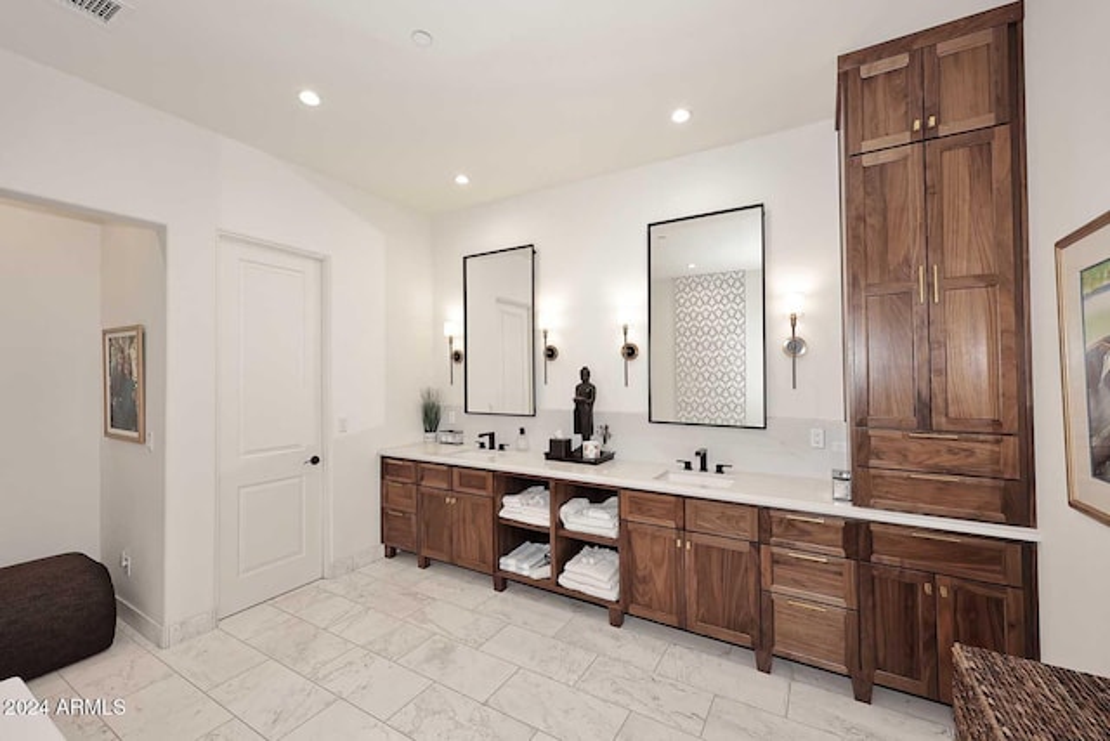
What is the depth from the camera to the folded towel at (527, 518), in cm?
323.8
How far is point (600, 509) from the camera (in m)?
3.00
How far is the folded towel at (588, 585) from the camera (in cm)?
296.1
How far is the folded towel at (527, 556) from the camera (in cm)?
333.2
